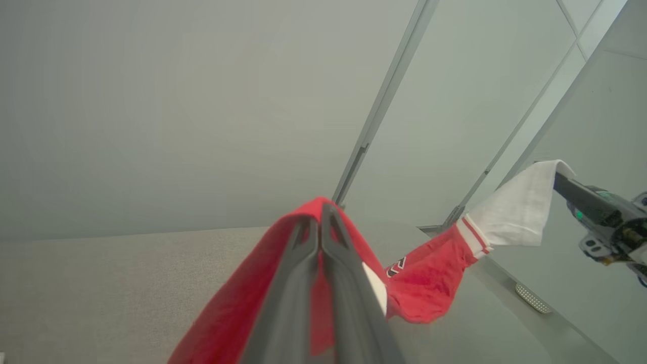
> Find the distance between point (548, 90) and the camera.
roughly 126 cm
> For my depth test, please say which of point (173, 287) and point (479, 291) is the farther object.
point (479, 291)
> Which is closer: point (464, 318), point (302, 141)?
point (464, 318)
> Find the depth of point (472, 50).
roughly 88 cm
> Does point (65, 245) sit beyond the 20 cm mark from the camera?
yes
> What is the distance between point (65, 245) and point (472, 50), measured point to point?
roughly 119 cm
> If you stretched a string from point (464, 318) straight to point (302, 141), how long would it be?
roughly 59 cm
